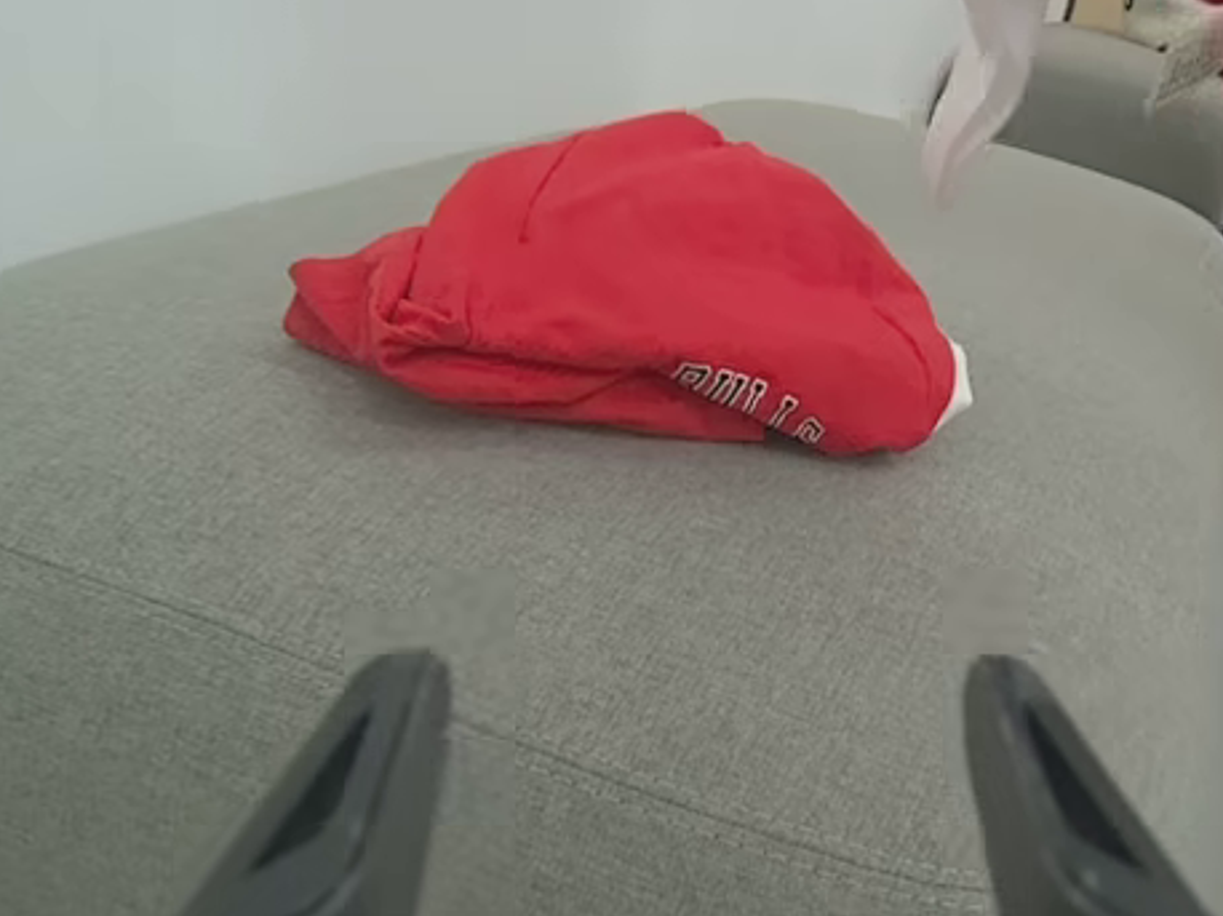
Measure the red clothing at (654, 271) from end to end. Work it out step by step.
Actual size ≈ 20.7 cm
Opposite edges: (382, 237), (928, 306)
Size in the image = √((928 - 382)² + (306 - 237)²) = 550 px
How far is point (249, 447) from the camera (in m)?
0.42
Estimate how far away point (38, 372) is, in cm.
44.4
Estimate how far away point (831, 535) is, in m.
0.42
